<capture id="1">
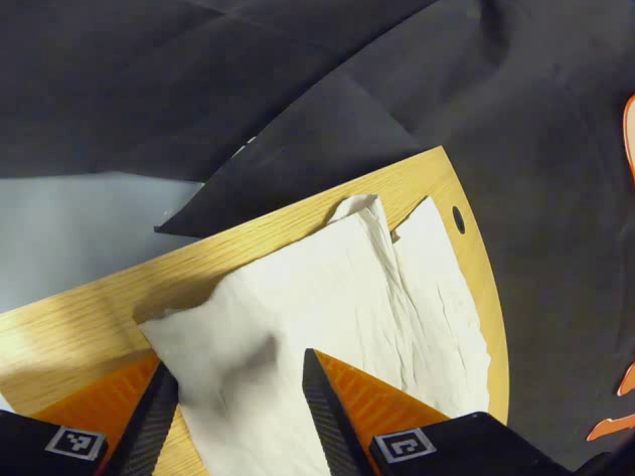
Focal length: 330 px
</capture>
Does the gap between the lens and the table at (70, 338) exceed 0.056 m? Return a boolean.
true
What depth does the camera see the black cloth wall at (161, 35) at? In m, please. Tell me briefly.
0.337 m or so.
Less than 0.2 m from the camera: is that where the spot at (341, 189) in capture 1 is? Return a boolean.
false
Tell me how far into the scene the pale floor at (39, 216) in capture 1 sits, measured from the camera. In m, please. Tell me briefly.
Roughly 0.616 m from the viewpoint.
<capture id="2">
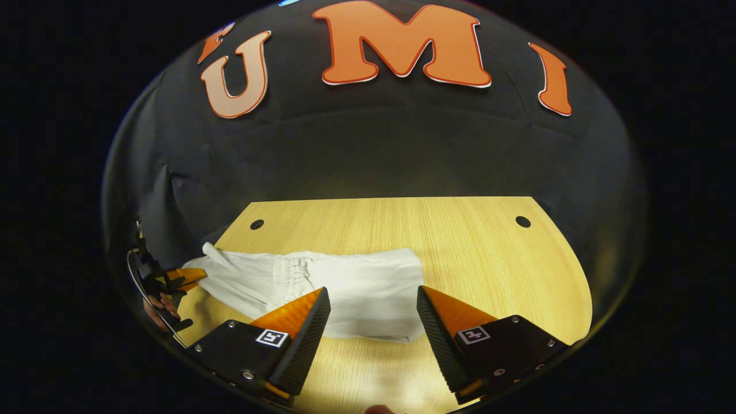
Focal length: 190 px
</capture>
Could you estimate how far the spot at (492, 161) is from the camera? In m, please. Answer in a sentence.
That's 0.429 m.
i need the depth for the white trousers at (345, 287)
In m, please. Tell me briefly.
About 0.321 m from the camera.
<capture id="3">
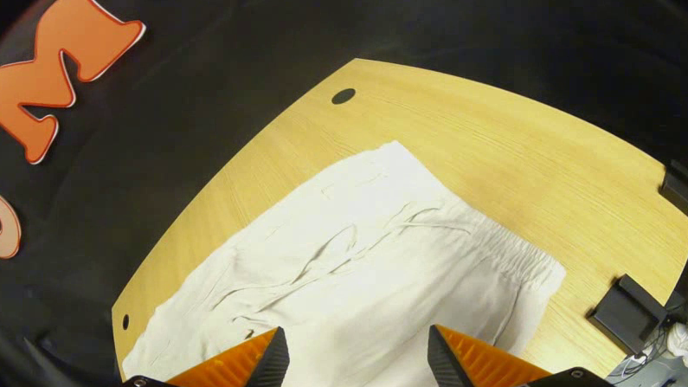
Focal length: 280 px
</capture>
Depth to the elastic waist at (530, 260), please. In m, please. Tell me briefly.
Depth: 0.206 m.
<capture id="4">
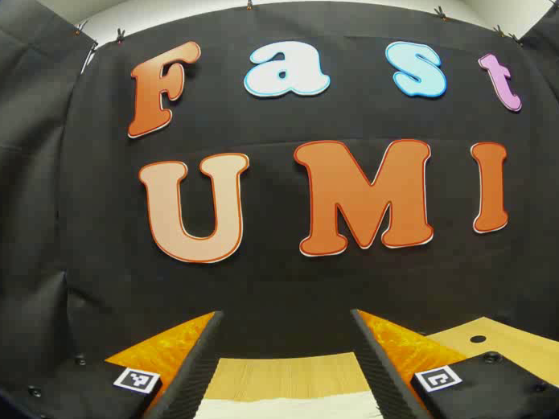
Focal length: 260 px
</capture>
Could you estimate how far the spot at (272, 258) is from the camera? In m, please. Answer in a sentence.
The spot at (272, 258) sits about 0.632 m away.
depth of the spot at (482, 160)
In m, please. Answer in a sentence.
The depth is 0.559 m.
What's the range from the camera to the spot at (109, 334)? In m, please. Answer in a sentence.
I'd estimate 0.619 m.
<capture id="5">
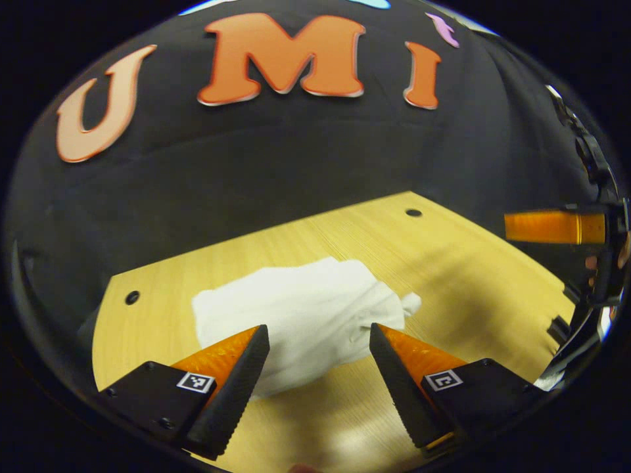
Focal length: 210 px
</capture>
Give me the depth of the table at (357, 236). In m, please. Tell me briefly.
0.424 m.
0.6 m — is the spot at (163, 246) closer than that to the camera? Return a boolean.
true
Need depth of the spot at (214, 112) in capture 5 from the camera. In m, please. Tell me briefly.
Approximately 0.247 m.
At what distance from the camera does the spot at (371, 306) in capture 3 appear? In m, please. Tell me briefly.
0.254 m.
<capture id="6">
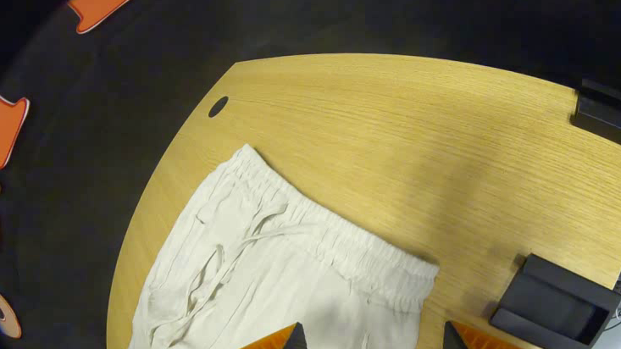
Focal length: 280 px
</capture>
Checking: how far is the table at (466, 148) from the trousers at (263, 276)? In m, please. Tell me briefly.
Looks like 0.219 m.
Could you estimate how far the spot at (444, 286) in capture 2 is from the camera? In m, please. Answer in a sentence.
Its depth is about 0.335 m.
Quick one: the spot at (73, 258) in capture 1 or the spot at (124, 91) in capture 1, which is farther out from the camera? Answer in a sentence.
It's the spot at (73, 258) in capture 1.
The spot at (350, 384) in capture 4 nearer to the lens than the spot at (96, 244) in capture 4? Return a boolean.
true
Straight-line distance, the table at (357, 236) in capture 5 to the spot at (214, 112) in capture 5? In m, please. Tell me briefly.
Around 0.375 m, point to point.
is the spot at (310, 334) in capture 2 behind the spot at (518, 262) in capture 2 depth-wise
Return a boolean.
false
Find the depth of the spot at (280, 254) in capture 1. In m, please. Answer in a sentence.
That's 0.211 m.
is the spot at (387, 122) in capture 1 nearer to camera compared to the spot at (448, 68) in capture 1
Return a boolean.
false
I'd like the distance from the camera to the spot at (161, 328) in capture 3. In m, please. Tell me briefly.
Somewhere near 0.401 m.
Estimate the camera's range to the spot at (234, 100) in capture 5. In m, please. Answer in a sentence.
It's 0.237 m away.
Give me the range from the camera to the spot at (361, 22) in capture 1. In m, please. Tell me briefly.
Maybe 0.425 m.
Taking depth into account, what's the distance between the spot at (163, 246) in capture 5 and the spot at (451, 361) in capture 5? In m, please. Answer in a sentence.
That's roughly 0.490 m.
